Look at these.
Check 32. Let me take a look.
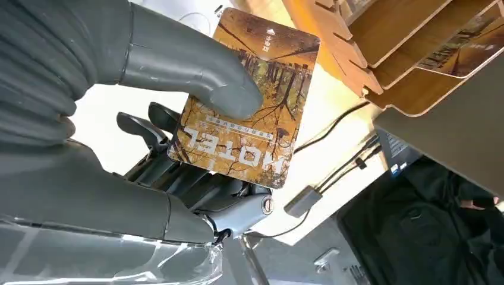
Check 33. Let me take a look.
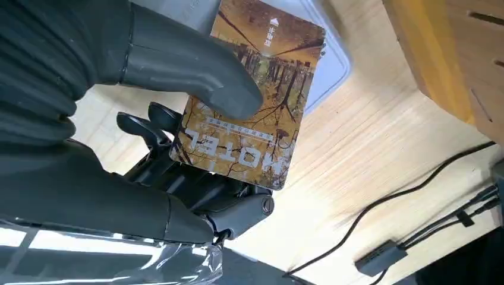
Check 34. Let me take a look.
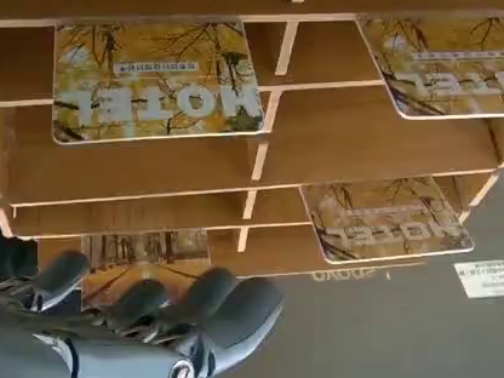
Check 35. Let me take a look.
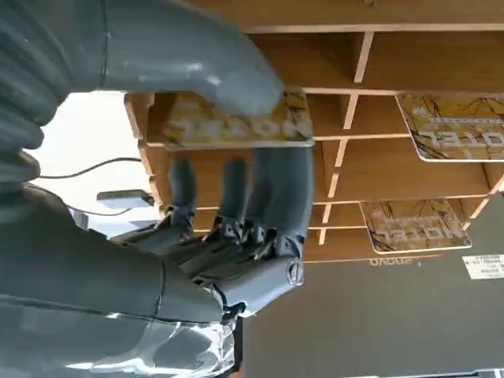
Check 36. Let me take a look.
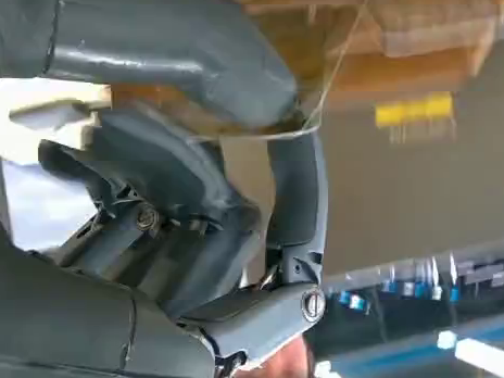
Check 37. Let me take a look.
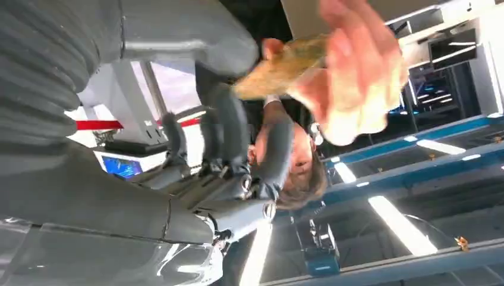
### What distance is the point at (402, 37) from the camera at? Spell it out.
two hundred fifty-four centimetres

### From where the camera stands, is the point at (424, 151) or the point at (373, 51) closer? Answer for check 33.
the point at (373, 51)

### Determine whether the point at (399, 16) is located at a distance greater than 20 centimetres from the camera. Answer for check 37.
yes

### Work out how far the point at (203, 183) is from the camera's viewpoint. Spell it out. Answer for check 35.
twenty-one centimetres

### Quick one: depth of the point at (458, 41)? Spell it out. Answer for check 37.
two hundred fifty-nine centimetres

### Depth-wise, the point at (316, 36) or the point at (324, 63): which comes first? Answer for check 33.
the point at (316, 36)

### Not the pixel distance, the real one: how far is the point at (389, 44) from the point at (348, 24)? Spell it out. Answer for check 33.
four centimetres

